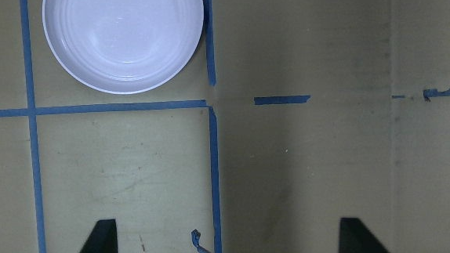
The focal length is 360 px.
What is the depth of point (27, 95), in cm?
48.1
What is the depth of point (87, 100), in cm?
48.1
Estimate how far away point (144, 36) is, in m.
0.471
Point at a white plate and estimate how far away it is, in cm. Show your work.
Position in the image: (123, 12)
Edges: (42, 12), (203, 12)
Span in the image = 203 - 42 = 161 px
True span ≈ 20.0 cm
Distance from the camera = focal length · true span / span in the image = 360 · 20.0 / 161 = 44.7 cm
